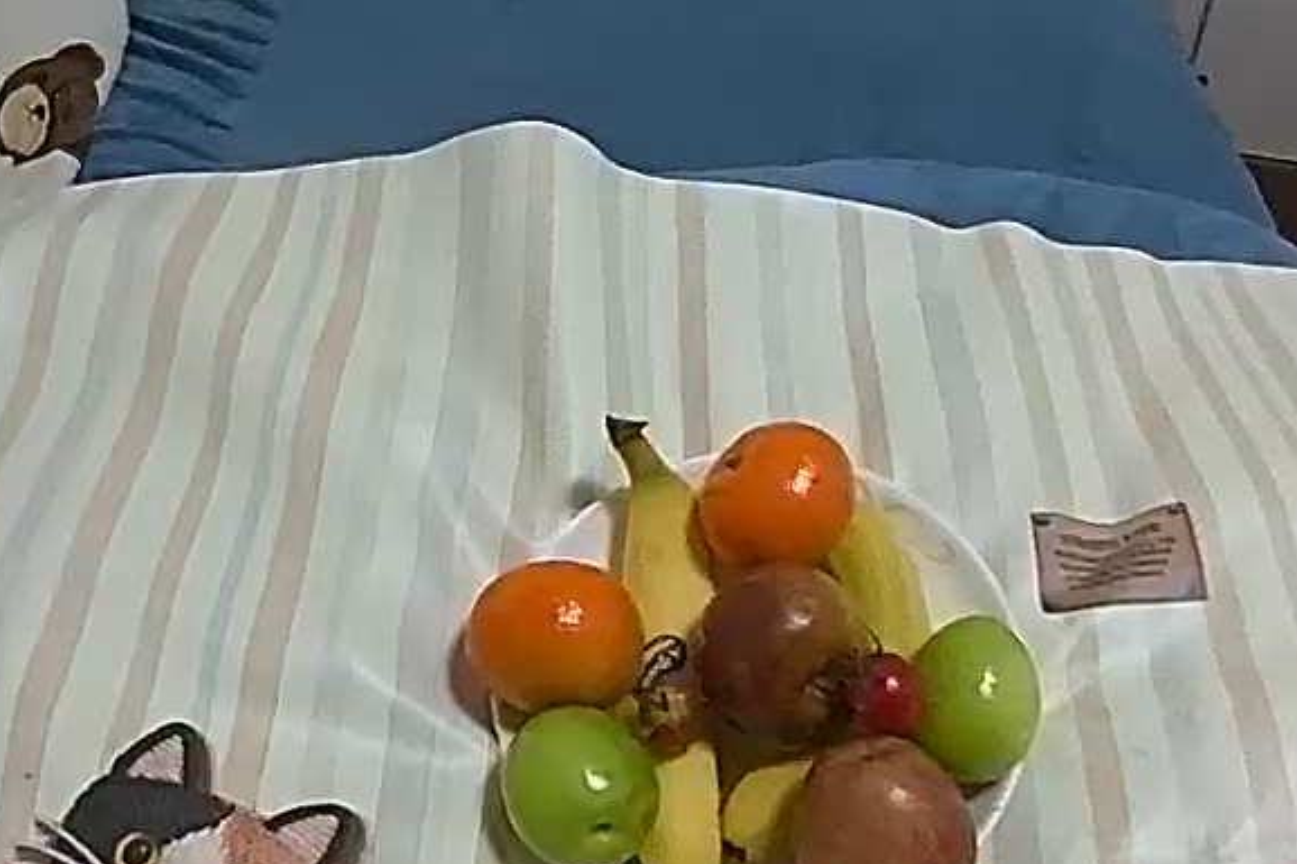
Operator: Is the orange at x=553, y=629 too big across to fit between gripper fingers set to 8.6 cm?
Robot: No.
Operator: Would a person carrying the striped cloth at x=129, y=456 over to the brown label have to move it toward the right or the left side of the photo?
Robot: Right.
Operator: Up or down in the image: which way must the orange at x=553, y=629 move to reach the striped cloth at x=129, y=456?
Robot: Up.
Operator: Relative to the brown label at x=1138, y=557, where is the orange at x=553, y=629 along the camera's left/right, up/down and forward/back axes? Answer in cm.
Robot: Left 24 cm, down 3 cm, back 3 cm.
